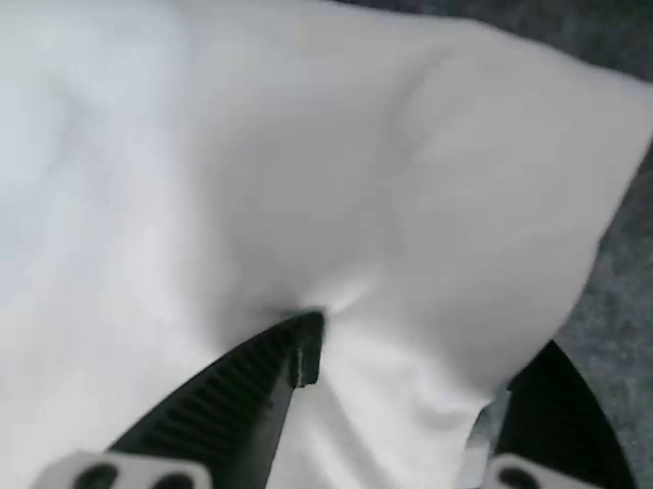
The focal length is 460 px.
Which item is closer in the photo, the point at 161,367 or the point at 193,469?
the point at 193,469

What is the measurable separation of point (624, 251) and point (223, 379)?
0.332 ft

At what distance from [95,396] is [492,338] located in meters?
0.14

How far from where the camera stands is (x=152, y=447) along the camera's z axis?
0.10 m

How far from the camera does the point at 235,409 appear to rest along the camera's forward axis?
0.361 feet

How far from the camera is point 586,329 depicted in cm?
11.7

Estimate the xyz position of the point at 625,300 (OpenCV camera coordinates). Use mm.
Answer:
(70, 13, 111)

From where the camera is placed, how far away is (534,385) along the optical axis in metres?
0.11

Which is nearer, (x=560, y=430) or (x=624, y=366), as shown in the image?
(x=560, y=430)

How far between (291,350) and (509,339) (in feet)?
0.21

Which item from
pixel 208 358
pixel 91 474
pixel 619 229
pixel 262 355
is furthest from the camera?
pixel 208 358

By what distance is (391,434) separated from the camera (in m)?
0.15

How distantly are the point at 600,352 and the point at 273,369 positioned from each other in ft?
0.28

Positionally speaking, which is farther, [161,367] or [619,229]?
[161,367]

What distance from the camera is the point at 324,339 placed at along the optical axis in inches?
6.00

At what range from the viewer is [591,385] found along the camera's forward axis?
12.3 centimetres

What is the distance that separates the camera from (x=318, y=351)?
5.73 inches

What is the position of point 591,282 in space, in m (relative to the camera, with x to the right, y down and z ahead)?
(0.064, 0.010, 0.117)

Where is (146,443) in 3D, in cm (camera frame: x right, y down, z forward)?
(-3.9, 4.1, 9.6)

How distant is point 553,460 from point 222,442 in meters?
0.07

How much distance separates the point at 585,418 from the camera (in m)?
0.10

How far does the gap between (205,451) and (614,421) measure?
0.11 meters

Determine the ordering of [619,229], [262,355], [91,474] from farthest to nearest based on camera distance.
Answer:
1. [262,355]
2. [619,229]
3. [91,474]
